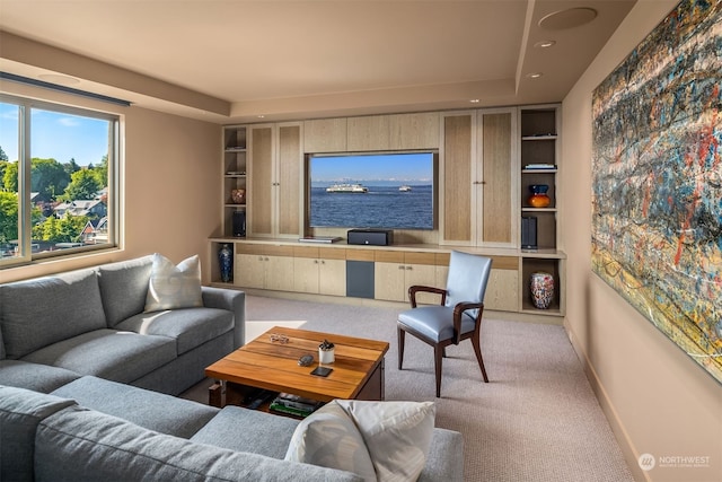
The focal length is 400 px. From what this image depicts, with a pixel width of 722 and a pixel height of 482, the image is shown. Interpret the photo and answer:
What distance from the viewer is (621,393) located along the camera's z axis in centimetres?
222

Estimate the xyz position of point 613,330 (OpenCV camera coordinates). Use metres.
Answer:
(1.48, 0.52, 2.38)

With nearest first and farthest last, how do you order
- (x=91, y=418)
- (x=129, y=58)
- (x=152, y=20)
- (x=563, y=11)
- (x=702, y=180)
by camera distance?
(x=91, y=418) → (x=702, y=180) → (x=563, y=11) → (x=152, y=20) → (x=129, y=58)

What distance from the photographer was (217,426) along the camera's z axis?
65.4 inches

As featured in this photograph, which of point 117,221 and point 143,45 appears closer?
point 143,45

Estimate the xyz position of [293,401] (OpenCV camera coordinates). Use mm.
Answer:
(-356, 850, 2143)

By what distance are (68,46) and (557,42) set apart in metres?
3.67

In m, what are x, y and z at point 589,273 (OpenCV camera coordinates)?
(1.72, 0.25, 3.04)

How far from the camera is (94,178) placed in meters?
4.19

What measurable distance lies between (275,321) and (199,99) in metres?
2.73

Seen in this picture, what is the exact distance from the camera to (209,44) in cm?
321

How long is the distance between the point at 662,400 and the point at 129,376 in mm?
2687

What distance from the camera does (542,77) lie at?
342cm

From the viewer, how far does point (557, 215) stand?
178 inches

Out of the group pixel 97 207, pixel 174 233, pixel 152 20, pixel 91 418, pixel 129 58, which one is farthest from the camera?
pixel 174 233

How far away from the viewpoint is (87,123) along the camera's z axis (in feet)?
13.5

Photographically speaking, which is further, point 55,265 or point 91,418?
point 55,265

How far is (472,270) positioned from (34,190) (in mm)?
3896

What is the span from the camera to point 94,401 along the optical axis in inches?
72.4

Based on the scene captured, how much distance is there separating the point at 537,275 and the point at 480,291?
1546mm

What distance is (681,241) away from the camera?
1.43m

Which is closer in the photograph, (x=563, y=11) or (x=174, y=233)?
(x=563, y=11)

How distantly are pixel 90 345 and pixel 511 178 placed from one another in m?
4.19
